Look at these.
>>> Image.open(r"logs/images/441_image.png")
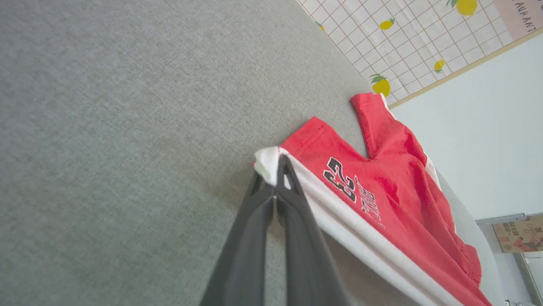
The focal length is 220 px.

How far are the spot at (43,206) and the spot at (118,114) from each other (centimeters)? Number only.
6.2
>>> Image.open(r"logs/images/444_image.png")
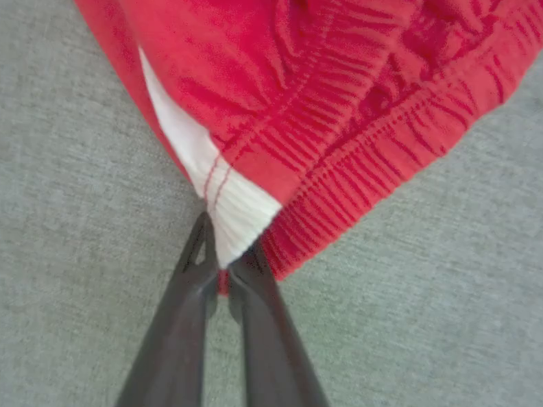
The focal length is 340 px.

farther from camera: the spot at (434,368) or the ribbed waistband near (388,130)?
spot at (434,368)
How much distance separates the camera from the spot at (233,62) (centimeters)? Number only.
8.7
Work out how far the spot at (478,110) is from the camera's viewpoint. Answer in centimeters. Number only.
9.9
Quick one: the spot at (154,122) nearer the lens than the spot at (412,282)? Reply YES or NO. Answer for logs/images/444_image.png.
YES.
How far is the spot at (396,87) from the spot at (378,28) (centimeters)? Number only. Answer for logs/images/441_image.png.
24.7
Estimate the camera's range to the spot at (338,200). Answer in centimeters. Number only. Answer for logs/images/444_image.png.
9.6
